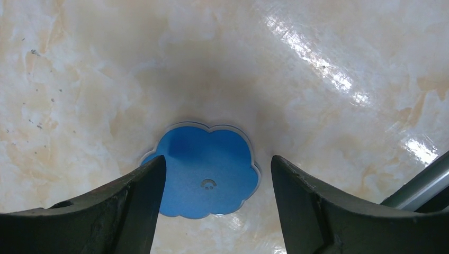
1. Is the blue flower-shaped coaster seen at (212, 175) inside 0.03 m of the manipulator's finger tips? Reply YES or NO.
YES
